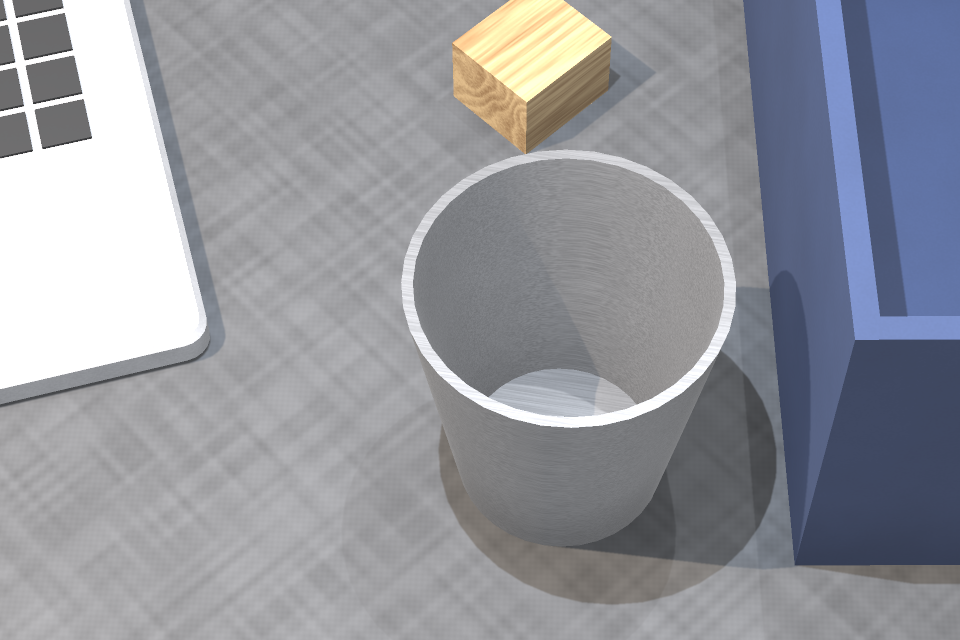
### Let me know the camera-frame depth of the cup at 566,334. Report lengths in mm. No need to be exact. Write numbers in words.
Six hundred ten millimetres

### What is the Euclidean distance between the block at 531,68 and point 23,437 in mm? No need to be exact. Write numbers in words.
One hundred ninety-four millimetres

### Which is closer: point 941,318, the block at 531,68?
Point 941,318

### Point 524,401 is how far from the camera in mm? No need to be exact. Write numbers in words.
Six hundred fifteen millimetres

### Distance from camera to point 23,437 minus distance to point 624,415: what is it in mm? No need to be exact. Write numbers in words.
One hundred two millimetres

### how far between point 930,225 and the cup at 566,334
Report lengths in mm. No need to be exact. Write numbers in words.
One hundred twenty-seven millimetres

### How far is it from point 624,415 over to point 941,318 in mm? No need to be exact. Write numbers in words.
Eighty millimetres

